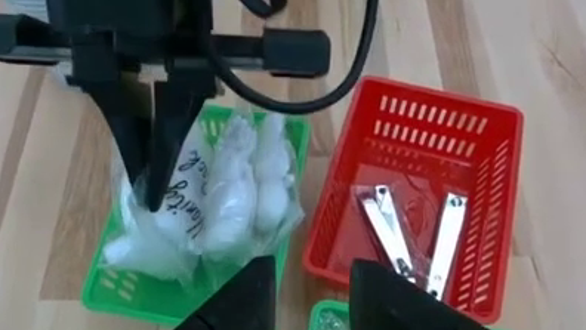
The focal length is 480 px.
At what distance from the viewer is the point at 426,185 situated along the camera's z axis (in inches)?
14.54

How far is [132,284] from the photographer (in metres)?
0.314

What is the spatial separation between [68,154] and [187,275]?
16.7 centimetres

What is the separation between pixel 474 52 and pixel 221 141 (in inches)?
10.28

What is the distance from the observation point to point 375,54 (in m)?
0.440

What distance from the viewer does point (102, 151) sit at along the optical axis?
388mm

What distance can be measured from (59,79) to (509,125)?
368 mm

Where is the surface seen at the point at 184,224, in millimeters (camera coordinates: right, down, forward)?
(-64, 35, 278)

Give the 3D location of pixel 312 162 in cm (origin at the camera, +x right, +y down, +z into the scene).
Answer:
(1.5, -0.2, 38.2)

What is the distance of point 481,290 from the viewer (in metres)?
0.288

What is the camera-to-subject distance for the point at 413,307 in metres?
0.079

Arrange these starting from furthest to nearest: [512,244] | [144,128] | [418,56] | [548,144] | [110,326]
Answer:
[418,56]
[548,144]
[512,244]
[110,326]
[144,128]

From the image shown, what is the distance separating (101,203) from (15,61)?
0.151m

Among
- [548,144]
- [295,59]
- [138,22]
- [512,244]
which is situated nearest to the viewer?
[138,22]

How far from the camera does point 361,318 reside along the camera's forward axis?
0.302ft

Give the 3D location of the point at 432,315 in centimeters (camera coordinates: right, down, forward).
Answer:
(2.2, 2.4, 7.5)

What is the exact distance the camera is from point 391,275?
93mm

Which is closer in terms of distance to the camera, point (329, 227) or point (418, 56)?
point (329, 227)

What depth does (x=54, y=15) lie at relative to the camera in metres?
0.181

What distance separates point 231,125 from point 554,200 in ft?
0.805

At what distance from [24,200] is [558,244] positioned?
1.316ft

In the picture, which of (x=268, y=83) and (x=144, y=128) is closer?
(x=144, y=128)

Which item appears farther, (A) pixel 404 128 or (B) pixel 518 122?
(A) pixel 404 128
